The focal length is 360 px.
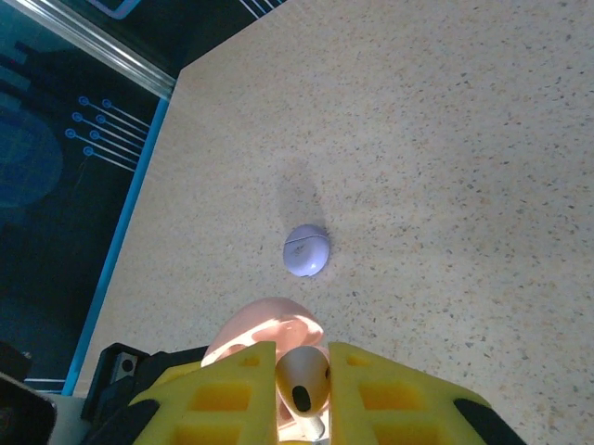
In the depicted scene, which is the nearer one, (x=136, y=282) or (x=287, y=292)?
(x=287, y=292)

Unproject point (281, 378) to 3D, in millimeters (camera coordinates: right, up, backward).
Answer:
(-4, -35, -84)

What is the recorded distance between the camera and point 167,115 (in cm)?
74.5

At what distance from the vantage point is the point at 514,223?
241mm

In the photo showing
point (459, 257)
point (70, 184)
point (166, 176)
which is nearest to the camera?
point (459, 257)

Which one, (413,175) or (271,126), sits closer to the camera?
(413,175)

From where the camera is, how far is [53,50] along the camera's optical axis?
26.93 inches

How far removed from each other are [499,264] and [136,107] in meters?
0.798

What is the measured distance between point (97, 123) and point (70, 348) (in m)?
0.445

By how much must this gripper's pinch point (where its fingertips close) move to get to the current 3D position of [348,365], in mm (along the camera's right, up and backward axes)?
(9, 5, 17)

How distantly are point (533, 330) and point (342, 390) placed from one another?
0.201 meters

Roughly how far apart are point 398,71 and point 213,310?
12.89 inches

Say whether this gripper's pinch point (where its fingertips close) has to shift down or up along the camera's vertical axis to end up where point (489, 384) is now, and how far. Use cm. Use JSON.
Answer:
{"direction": "down", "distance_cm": 6.2}

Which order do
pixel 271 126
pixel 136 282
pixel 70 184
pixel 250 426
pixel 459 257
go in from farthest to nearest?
pixel 70 184 > pixel 136 282 > pixel 271 126 > pixel 459 257 > pixel 250 426

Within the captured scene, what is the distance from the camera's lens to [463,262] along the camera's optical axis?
25.4 cm

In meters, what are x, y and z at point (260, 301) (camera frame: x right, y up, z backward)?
(-0.013, -0.025, -0.120)

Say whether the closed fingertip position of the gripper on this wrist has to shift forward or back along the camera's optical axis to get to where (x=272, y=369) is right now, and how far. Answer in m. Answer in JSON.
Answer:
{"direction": "back", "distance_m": 0.019}

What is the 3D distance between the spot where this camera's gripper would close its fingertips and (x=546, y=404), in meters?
0.184

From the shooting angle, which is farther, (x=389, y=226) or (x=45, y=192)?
(x=45, y=192)

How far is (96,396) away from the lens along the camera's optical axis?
16.6 centimetres

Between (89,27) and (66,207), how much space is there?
0.354 meters

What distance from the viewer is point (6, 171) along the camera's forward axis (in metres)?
0.624

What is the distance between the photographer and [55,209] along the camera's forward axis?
0.674 meters

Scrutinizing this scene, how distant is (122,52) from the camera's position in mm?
747

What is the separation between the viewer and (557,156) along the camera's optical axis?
237mm

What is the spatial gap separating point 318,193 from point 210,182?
219 mm

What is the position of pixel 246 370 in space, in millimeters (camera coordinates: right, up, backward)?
(-11, -30, -74)
